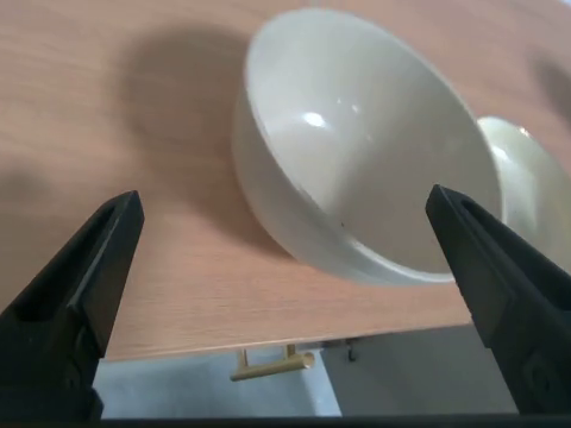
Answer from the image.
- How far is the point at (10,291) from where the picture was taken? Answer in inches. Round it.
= 5
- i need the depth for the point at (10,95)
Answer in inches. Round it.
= 6
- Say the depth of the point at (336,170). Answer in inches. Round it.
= 9
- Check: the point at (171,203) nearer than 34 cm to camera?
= Yes
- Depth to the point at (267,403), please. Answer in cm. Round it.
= 91
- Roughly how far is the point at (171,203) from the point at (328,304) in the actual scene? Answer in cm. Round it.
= 9
